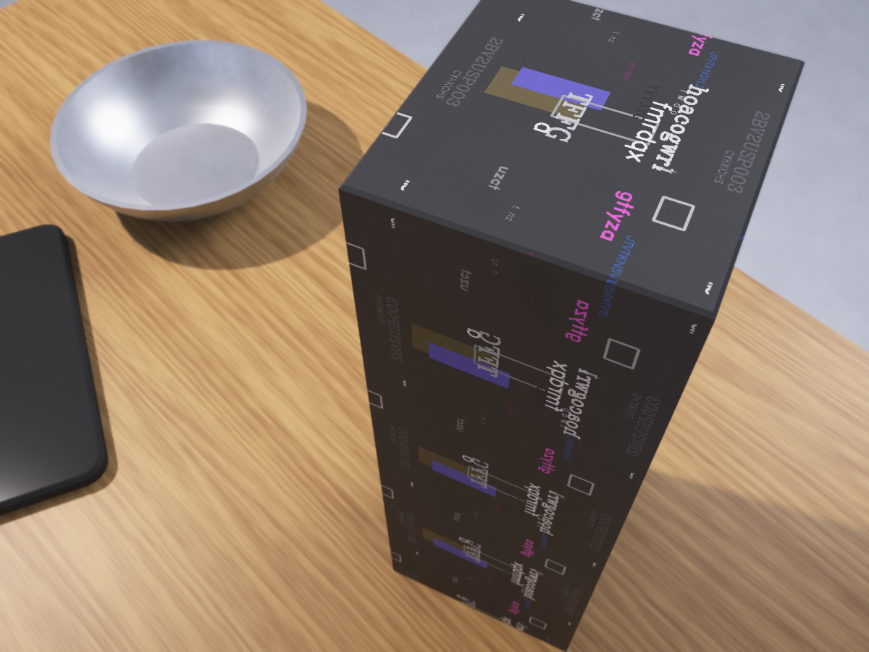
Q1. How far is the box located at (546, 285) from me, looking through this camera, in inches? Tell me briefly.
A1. Maybe 5.8 in.

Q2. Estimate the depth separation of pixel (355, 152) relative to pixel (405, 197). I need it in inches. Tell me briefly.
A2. That's about 11.8 in.

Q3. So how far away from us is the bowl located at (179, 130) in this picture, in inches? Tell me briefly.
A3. Somewhere near 18.0 in.

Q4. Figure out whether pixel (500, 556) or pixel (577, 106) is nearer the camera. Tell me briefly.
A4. I'd say pixel (577, 106).

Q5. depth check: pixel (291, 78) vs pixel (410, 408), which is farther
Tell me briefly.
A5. pixel (291, 78)

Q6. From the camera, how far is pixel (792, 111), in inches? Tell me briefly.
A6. Somewhere near 59.1 in.

